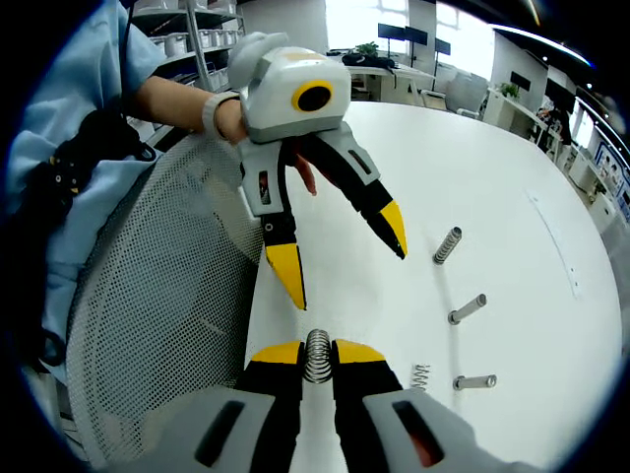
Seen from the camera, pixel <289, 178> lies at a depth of 35 centimetres.
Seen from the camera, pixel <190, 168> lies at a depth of 21 centimetres.
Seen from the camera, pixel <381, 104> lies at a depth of 58 centimetres.
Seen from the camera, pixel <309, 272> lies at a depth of 24 centimetres.
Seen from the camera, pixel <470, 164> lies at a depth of 36 centimetres.
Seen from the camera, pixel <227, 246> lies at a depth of 27 centimetres.
